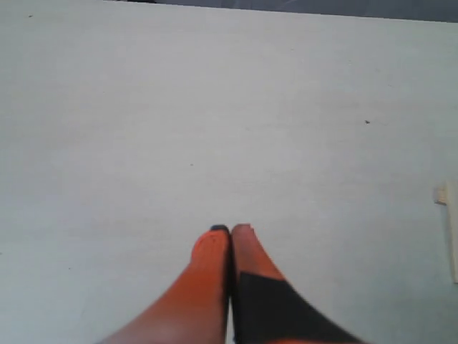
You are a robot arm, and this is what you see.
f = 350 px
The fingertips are nine inches off the table.
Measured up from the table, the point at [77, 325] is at zero inches.
